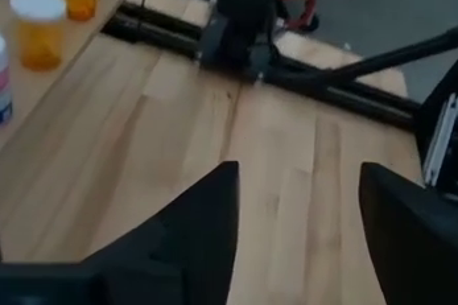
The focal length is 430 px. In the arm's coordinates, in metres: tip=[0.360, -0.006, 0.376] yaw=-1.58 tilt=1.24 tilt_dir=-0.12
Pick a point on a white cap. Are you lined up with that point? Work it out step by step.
White cap: pixel (40, 5)
Where the gripper would land if lowered straight down: below the picture
Offset right in the picture ≈ -0.177 m
Offset up in the picture ≈ 0.282 m
Picture right, in the arm's axes = (cos(yaw), sin(yaw)) = (cos(-1.58), sin(-1.58)) = (-0.009, -1.000)
Picture up, in the arm's axes = (-sin(yaw), cos(yaw)) = (1.000, -0.009)
Move = offset right × picture right + offset up × picture up = -0.177 × (-0.009, -1.000) + 0.282 × (1.000, -0.009) = (0.284, 0.174) m
New position = tip + move = (0.360, -0.006) + (0.284, 0.174) = (0.644, 0.168) m
Length of the move = √(0.284² + 0.174²) = 0.333 m
Lined up (within 0.02 m)? 0.333 ≥ 0.02, so no
